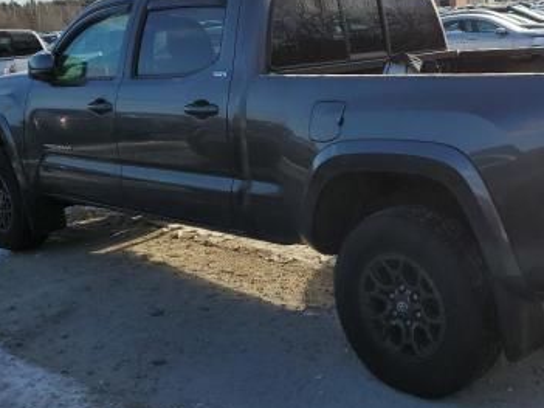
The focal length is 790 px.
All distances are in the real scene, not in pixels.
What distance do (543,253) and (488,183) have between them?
0.34 m

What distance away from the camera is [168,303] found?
5.16 meters

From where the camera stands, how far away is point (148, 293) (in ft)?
17.6

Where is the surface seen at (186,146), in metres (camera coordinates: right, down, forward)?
(-0.48, -0.33, 4.58)

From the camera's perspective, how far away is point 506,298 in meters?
3.17

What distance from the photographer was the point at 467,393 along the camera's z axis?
3.65 meters

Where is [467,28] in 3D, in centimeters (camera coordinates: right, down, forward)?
(453, -407, 1785)

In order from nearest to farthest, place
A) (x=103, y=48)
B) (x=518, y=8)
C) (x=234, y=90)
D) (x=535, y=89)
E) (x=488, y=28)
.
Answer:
1. (x=535, y=89)
2. (x=234, y=90)
3. (x=103, y=48)
4. (x=488, y=28)
5. (x=518, y=8)

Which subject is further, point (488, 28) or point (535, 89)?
point (488, 28)

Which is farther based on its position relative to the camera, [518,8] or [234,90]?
[518,8]

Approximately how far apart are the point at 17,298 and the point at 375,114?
3.12 m

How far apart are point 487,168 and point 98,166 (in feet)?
10.1

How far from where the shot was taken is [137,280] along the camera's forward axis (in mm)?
5665

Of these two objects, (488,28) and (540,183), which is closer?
(540,183)

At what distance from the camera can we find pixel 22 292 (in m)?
5.61

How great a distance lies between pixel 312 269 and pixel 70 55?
2243mm

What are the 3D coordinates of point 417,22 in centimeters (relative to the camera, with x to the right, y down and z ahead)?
(98, -123, 522)

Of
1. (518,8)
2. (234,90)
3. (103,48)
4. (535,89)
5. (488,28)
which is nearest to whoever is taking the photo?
(535,89)

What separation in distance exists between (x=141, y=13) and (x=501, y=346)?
9.87 ft

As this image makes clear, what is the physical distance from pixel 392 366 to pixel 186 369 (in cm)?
115

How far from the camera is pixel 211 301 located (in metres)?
5.12

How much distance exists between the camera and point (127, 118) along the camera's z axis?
4.97 meters

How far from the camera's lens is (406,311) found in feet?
11.6
